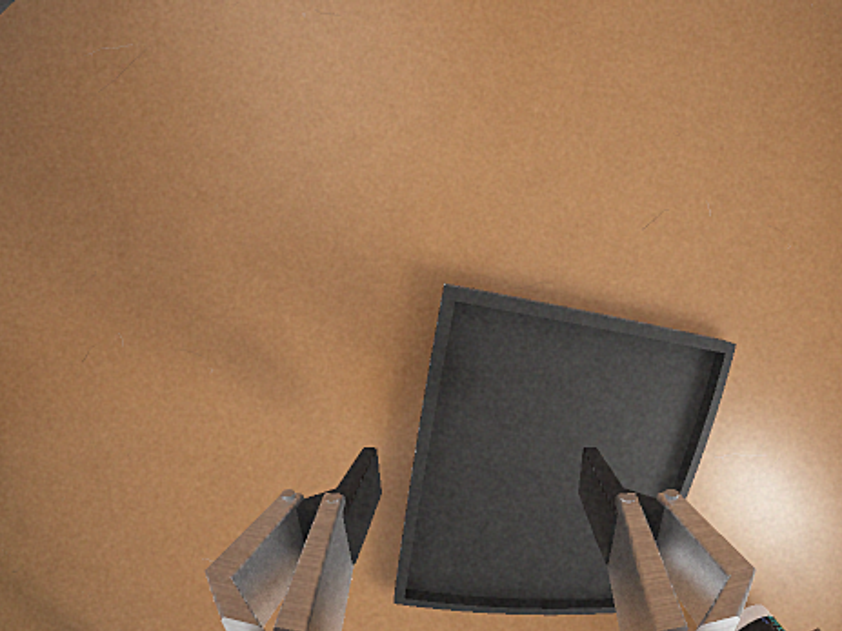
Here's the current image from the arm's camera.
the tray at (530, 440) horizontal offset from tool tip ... Right 23 mm
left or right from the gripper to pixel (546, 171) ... Right
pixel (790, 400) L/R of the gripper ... Right
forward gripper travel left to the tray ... 34 mm
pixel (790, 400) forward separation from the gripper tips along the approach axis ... 51 mm
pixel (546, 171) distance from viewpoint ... 181 mm
